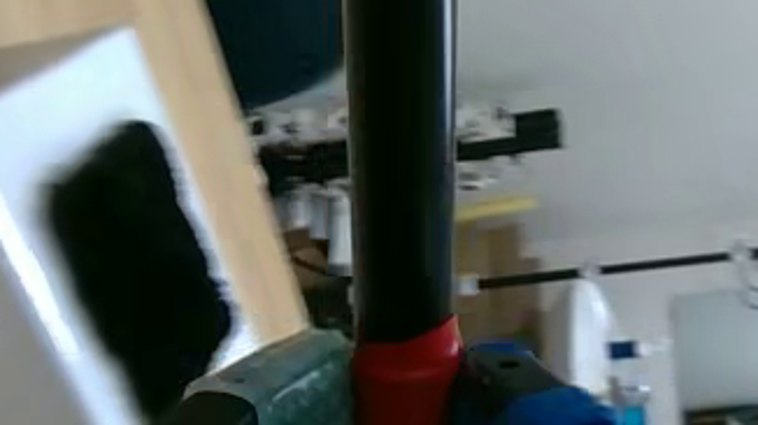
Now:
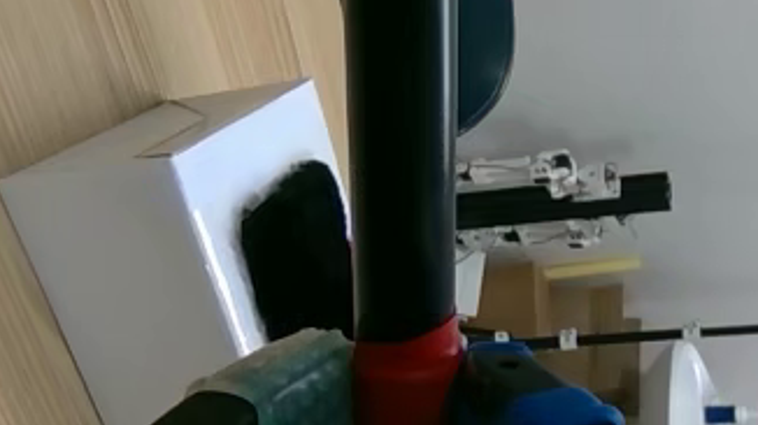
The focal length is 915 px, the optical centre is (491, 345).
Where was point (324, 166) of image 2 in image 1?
[149, 125]
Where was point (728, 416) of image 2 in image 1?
[631, 351]
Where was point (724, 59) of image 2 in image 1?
out of view
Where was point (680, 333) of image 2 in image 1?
[579, 272]
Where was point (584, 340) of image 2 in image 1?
[485, 284]
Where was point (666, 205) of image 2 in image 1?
[556, 142]
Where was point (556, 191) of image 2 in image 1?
hidden
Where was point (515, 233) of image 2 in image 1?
hidden
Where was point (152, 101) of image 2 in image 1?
out of view
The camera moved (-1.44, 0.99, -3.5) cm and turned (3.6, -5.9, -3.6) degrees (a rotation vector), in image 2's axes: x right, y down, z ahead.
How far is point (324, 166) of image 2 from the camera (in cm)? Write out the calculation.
Match in image 1: (149, 125)
Lens distortion: small
With the camera's turn undone = (149, 125) rotated by (-3.6, 5.9, 3.6) degrees = (268, 174)
Disparity in x = 268 - 324 = -56 px
Pixels from centre = 268 - 491 = -223 px
Depth = (focal length * move right - pixels from centre * move ahead) / disparity = (915 * (-1.44) - (-223) * (-3.5)) / (-56) = (-1317.6 - 780.5) / (-56) = -2098.1 / (-56) = 37.5 cm
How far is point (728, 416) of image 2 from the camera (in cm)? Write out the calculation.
Match in image 1: (631, 351)
Lens distortion: small
With the camera's turn undone = (631, 351) rotated by (-3.6, 5.9, 3.6) degrees = (727, 421)
Disparity in y = 421 - 416 = 5 px, too small to triangulate
Estimated depth ≈ 249.6 cm
